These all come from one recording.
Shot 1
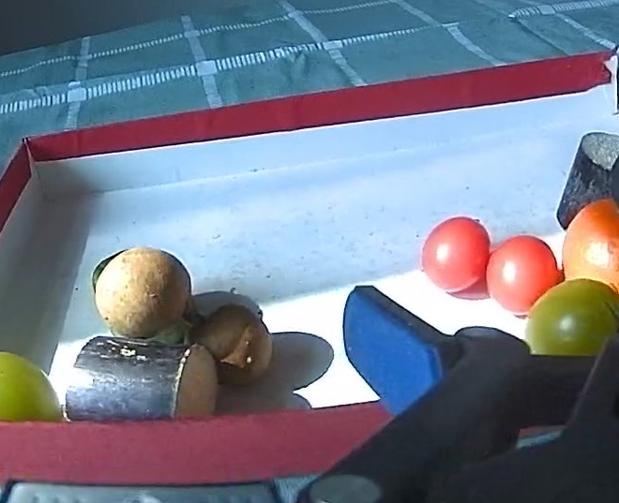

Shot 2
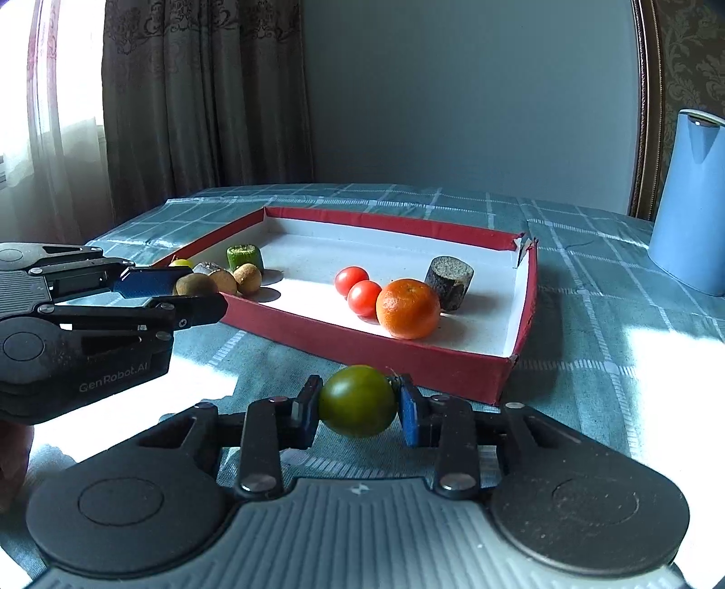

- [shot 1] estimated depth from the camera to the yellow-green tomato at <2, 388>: 18.3 centimetres
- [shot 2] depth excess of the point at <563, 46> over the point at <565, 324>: 41.8 centimetres
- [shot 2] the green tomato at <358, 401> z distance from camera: 11.3 centimetres
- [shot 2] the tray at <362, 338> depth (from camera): 18.9 centimetres
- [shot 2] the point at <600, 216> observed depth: 49.4 centimetres
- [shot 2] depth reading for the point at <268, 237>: 41.2 centimetres
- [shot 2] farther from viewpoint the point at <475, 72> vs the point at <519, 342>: the point at <475, 72>
